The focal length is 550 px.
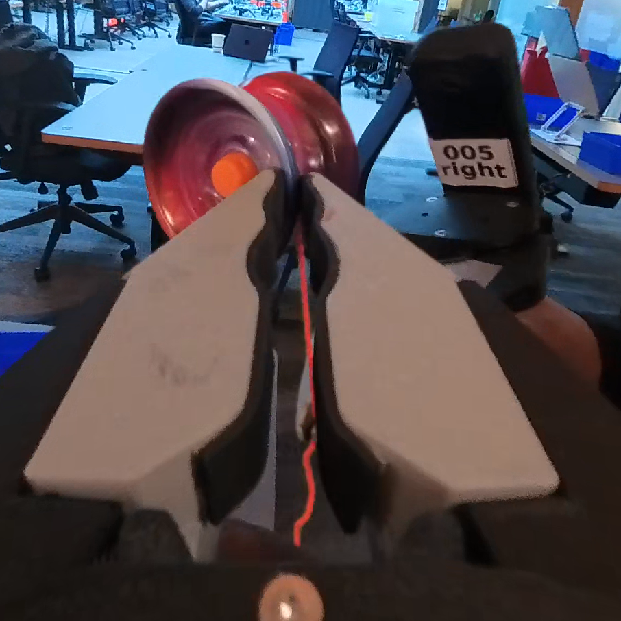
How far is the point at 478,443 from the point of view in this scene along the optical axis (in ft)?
0.238

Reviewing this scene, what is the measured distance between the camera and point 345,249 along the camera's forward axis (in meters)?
0.102

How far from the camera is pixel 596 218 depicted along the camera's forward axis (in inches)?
150.25

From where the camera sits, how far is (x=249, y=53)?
3483mm

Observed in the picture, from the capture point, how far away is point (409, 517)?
7.2 centimetres

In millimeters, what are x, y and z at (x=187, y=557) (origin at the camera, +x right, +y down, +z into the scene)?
(-13, 25, 62)

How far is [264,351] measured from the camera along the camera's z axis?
83mm

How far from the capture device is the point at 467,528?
2.59 inches

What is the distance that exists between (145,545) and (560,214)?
13.564 feet

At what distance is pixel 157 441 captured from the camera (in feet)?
0.235

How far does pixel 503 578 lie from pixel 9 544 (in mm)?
51

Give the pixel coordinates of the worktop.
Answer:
(136, 89)

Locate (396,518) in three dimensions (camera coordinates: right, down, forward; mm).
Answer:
(11, 25, 74)

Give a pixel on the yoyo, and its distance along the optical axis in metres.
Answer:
[240, 150], 0.148 metres

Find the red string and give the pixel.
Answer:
[308, 330]
